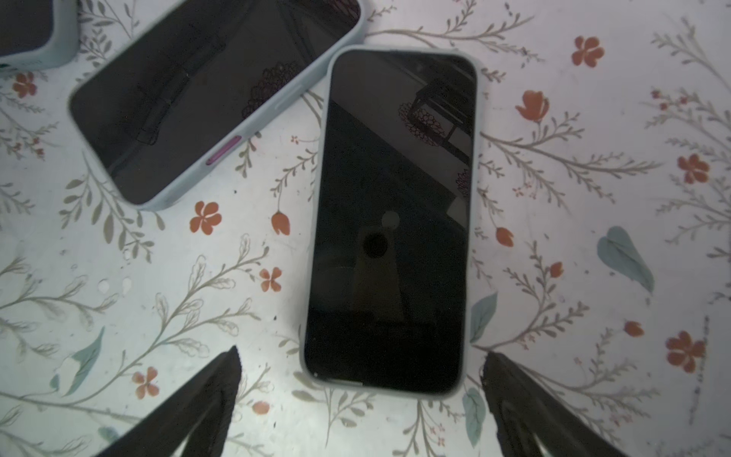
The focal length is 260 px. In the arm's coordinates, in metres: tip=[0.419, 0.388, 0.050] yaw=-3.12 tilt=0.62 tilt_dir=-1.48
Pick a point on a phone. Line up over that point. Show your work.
Phone: at (387, 316)
Where the gripper would land: (362, 349)
Offset right in the picture ≈ 0.011 m
Offset up in the picture ≈ 0.014 m
Picture right, in the arm's axes = (cos(yaw), sin(yaw)) = (cos(-3.12), sin(-3.12)) = (-1.000, -0.022)
Picture up, in the arm's axes = (-sin(yaw), cos(yaw)) = (0.022, -1.000)
Move = offset right * picture right + offset up * picture up = 0.011 * (-1.000, -0.022) + 0.014 * (0.022, -1.000) = (-0.011, -0.014) m
New position = tip + move = (0.419, 0.388) + (-0.011, -0.014) = (0.408, 0.374) m
Distance to move = sqrt((-0.011)^2 + (-0.014)^2) = 0.018 m
Lined up before moving (within 0.02 m)? 0.018 < 0.02, so yes
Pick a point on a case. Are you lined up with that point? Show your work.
Case: at (473, 61)
Where the gripper would land: (362, 349)
Offset right in the picture ≈ 0.055 m
Offset up in the picture ≈ 0.127 m
Picture right, in the arm's axes = (cos(yaw), sin(yaw)) = (cos(-3.12), sin(-3.12)) = (-1.000, -0.022)
Picture up, in the arm's axes = (-sin(yaw), cos(yaw)) = (0.022, -1.000)
Move = offset right * picture right + offset up * picture up = 0.055 * (-1.000, -0.022) + 0.127 * (0.022, -1.000) = (-0.052, -0.128) m
New position = tip + move = (0.419, 0.388) + (-0.052, -0.128) = (0.367, 0.260) m
Distance to move = sqrt((-0.052)^2 + (-0.128)^2) = 0.138 m
Lined up (within 0.02 m)? 0.138 >= 0.02, so no
